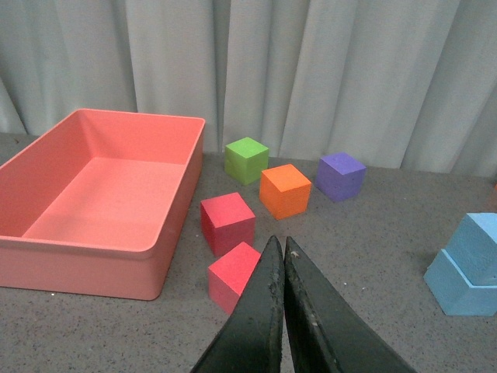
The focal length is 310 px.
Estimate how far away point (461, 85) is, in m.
0.57
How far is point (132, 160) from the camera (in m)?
0.62
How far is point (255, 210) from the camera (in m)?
0.53
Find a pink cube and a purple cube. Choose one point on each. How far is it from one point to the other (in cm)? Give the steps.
Pink cube: at (230, 273), depth ~ 34.5 cm
Purple cube: at (340, 172), depth ~ 53.4 cm
Gap across the image ~ 21.7 cm
Depth gap = 53.4 - 34.5 = 18.9 cm
Total distance = sqrt(gap across the image**2 + depth gap**2) = sqrt(21.7**2 + 18.9**2) = 28.8 cm
